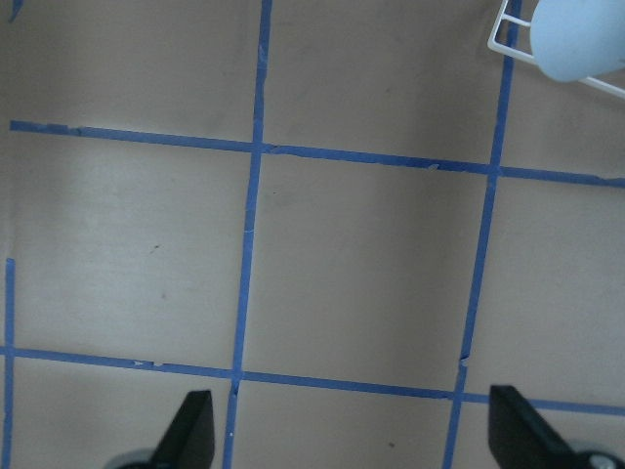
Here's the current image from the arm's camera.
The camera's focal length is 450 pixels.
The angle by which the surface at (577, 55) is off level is 77 degrees.
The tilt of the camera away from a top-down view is 8 degrees.
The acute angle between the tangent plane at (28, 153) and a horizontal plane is 0 degrees.
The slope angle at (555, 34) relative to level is 72 degrees.
